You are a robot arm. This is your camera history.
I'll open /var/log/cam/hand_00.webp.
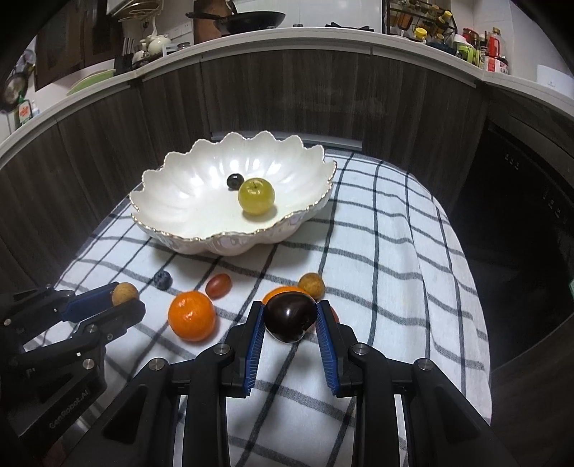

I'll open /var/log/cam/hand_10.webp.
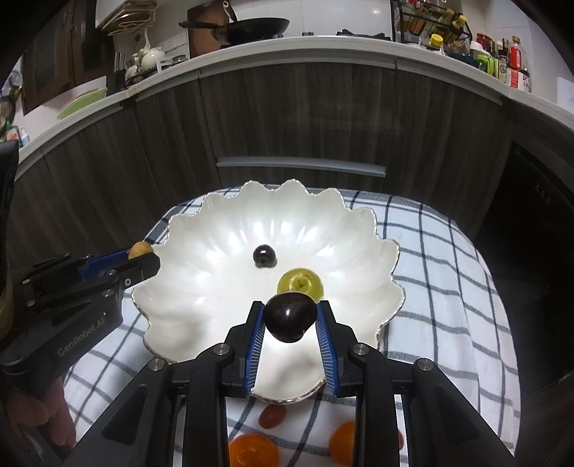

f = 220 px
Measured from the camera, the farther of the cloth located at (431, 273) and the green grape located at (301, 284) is the cloth.
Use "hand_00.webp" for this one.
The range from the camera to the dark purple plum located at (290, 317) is 10.7 cm.
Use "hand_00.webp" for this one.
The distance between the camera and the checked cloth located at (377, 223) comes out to 28.6 cm.
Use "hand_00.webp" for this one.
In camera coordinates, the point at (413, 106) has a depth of 51.2 cm.
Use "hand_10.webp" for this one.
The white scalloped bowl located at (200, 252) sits 29.0 cm from the camera.
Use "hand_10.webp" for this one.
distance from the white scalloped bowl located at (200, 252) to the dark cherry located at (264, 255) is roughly 9.4 cm
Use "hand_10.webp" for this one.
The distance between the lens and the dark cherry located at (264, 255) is 27.4 cm.
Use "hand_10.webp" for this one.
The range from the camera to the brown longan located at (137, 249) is 14.6 cm.
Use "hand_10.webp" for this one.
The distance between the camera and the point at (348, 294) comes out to 24.4 cm.
